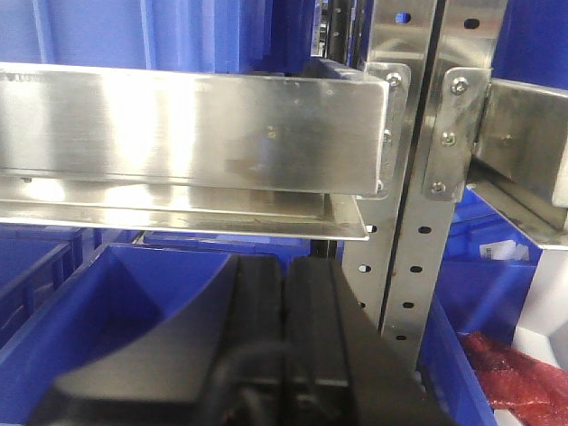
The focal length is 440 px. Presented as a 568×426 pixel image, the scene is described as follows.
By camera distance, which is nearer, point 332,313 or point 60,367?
point 332,313

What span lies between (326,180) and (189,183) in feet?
0.277

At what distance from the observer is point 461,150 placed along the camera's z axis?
40.1cm

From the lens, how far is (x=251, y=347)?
0.078m

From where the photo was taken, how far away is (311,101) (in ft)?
0.836

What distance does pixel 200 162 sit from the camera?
267mm

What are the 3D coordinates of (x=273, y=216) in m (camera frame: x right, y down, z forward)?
(-0.007, 0.002, 0.304)

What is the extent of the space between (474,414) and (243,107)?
555 mm

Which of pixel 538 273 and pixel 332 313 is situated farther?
pixel 538 273

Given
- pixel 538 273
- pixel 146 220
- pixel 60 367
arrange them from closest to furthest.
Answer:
1. pixel 146 220
2. pixel 60 367
3. pixel 538 273

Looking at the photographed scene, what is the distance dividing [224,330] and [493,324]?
1001 millimetres

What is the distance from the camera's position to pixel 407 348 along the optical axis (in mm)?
530

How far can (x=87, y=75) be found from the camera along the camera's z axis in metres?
0.247

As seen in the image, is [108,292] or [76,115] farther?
[108,292]

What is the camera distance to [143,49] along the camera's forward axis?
24.3 cm

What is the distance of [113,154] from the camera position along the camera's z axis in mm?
264

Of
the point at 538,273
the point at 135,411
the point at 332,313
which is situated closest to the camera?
the point at 135,411

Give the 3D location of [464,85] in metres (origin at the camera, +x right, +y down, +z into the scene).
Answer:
(0.149, -0.106, 0.370)

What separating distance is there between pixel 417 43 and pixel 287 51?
0.369 meters

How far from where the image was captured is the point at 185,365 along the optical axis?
0.067 m

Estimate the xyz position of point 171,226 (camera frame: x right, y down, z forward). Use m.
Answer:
(-0.076, 0.009, 0.299)

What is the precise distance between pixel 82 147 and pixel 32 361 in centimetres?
50.0

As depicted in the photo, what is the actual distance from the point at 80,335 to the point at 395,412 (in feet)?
2.731
